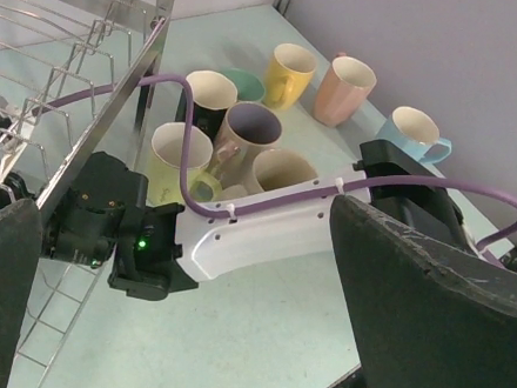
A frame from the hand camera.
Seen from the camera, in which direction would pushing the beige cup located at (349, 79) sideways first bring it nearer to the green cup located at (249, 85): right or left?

Left

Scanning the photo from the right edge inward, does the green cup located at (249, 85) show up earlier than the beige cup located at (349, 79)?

No

